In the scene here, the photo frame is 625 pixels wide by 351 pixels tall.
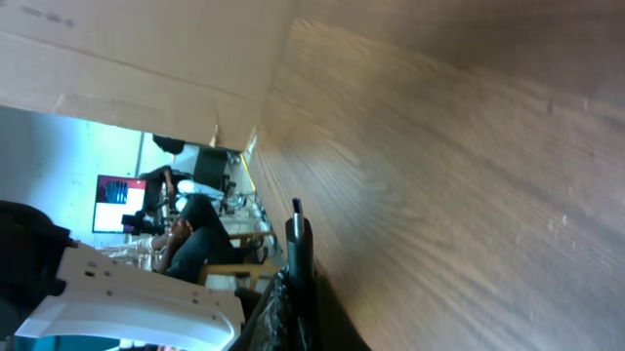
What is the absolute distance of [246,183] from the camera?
3354 mm

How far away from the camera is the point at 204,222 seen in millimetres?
1867

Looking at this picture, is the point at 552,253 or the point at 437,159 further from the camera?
the point at 437,159

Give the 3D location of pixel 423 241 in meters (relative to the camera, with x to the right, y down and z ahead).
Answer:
(0.125, 0.074, 0.349)

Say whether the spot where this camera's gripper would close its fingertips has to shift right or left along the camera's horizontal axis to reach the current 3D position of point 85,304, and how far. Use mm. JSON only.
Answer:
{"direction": "left", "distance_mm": 182}

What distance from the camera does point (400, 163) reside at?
394 millimetres

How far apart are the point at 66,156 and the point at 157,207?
170.1cm

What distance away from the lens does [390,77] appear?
1.419 feet

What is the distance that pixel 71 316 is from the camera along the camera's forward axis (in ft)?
0.821

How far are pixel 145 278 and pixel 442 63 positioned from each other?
0.390 metres

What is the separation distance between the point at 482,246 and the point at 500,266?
0.074 feet

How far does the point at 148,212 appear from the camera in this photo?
240.0cm

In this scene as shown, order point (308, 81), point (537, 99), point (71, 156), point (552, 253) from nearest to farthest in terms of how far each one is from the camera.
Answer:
point (552, 253) < point (537, 99) < point (308, 81) < point (71, 156)

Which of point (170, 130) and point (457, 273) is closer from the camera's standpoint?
point (457, 273)

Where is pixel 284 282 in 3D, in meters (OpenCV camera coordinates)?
(-0.007, 0.029, 0.084)

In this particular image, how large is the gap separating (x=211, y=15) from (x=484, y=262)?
2.357ft

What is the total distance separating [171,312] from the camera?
308 millimetres

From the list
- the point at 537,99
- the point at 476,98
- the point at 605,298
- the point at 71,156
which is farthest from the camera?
the point at 71,156

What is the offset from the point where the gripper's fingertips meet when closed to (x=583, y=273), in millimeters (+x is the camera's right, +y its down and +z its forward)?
(196, 36, 130)

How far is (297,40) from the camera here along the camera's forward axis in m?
0.727

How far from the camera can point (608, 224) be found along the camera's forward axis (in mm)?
217

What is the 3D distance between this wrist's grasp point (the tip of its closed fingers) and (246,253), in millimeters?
2007

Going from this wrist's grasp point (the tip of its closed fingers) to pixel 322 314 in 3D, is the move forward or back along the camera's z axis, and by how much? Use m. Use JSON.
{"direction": "back", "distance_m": 0.027}

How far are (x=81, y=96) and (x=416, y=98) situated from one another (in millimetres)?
697

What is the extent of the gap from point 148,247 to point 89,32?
1.478 metres

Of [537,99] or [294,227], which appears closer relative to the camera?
[294,227]

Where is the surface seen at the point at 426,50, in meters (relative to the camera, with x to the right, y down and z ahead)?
(0.140, -0.150, 0.381)
